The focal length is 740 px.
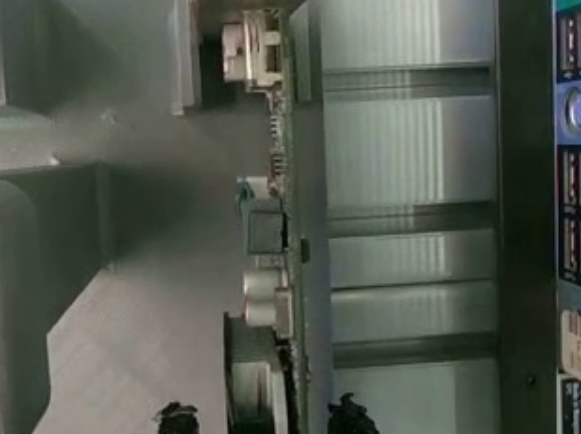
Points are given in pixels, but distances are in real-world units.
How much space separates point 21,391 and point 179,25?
113mm

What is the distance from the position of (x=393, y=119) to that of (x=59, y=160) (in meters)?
0.10

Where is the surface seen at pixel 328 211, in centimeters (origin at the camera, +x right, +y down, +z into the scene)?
(1.1, -0.2, 21.9)

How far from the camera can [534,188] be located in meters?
0.21

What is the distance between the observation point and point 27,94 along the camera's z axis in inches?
7.07

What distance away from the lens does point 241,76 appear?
14.9 centimetres

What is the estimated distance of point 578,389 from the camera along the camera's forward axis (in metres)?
0.21

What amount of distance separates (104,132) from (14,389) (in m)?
0.14

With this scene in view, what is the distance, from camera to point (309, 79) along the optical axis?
0.702 feet

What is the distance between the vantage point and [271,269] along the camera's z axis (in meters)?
0.14

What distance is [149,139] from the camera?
206 millimetres

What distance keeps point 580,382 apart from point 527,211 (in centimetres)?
5.1

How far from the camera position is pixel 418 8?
216 mm

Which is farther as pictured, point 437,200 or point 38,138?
point 437,200

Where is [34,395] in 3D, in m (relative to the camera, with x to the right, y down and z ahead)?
(-0.027, 0.019, 0.076)

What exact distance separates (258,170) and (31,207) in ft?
0.43

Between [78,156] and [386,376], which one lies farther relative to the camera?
[386,376]

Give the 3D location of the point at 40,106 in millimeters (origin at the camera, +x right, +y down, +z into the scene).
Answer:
(-67, -30, 192)

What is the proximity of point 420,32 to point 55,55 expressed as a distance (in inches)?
4.09

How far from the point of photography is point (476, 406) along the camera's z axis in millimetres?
230

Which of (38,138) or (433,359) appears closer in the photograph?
(38,138)
